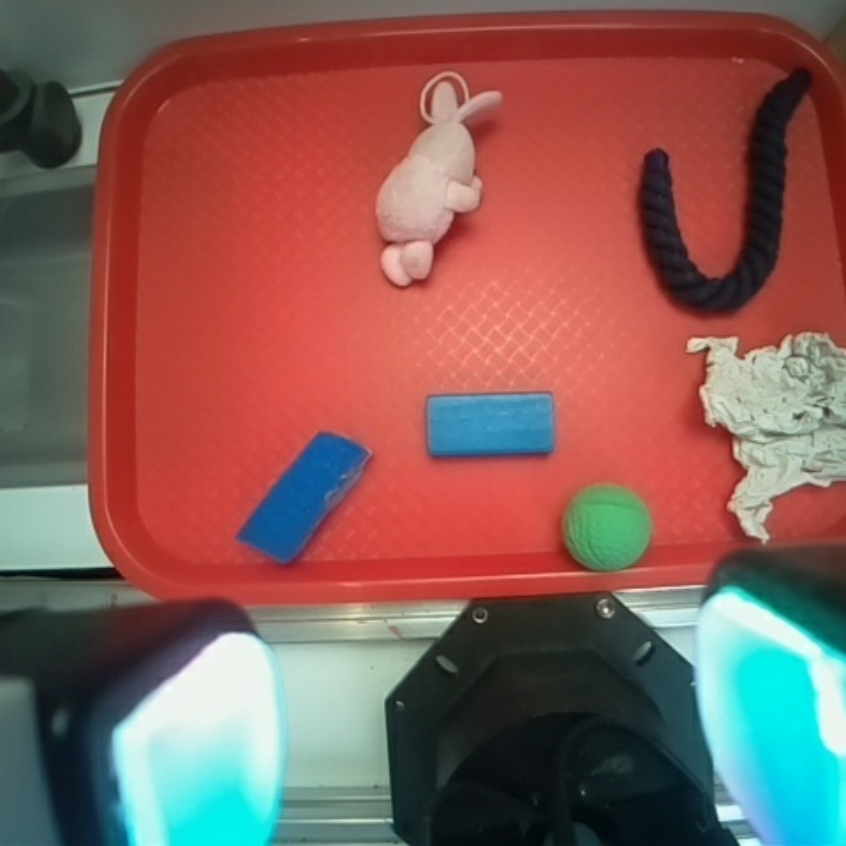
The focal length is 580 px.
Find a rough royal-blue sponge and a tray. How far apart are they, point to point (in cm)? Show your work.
Rough royal-blue sponge: pixel (325, 471), depth ≈ 27.0 cm
Tray: pixel (251, 326), depth ≈ 29.5 cm
Difference across the image ≈ 8.6 cm
Depth difference = 29.5 − 27.0 = 2.5 cm
Straight-line distance = √(difference across the image² + depth difference²) = √(8.6² + 2.5²) = 9.0 cm
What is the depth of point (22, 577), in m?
0.287
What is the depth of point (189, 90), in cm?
30.7
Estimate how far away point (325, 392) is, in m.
0.294
